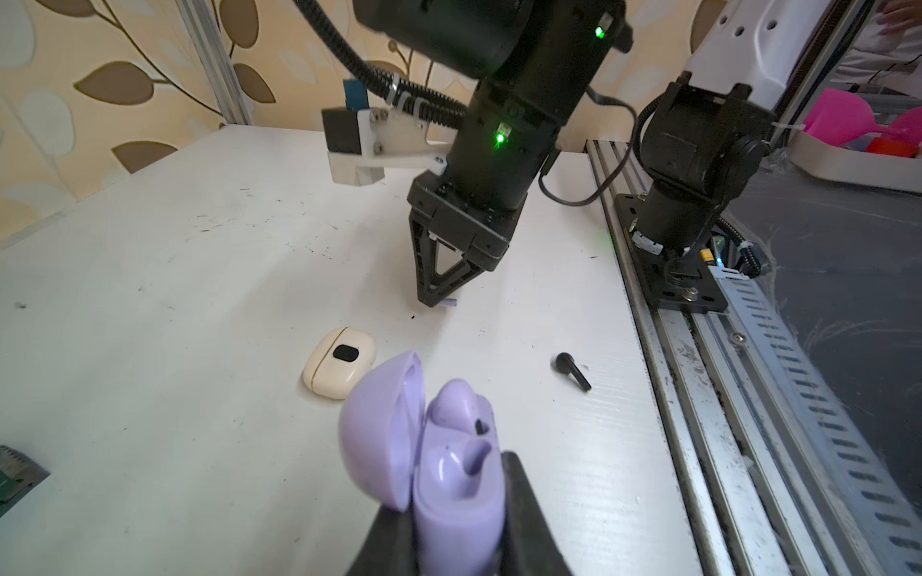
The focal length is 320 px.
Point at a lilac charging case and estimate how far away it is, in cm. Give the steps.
Pixel: (405, 457)
Opposite edges: (385, 505), (494, 425)
Size in the image = √((494 - 385)² + (505 - 425)²) = 135 px
True size ≈ 3.3 cm
Depth = focal length · true size / size in the image = 320 · 3.3 / 135 = 7.8 cm
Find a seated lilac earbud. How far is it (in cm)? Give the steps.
Pixel: (453, 409)
Opposite edges: (434, 399), (477, 409)
Size in the image = √((477 - 434)² + (409 - 399)²) = 44 px
True size ≈ 1.2 cm
Depth = focal length · true size / size in the image = 320 · 1.2 / 44 = 8.7 cm
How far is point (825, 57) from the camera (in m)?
0.459
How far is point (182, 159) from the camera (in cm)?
52.3
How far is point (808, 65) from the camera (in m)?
0.473
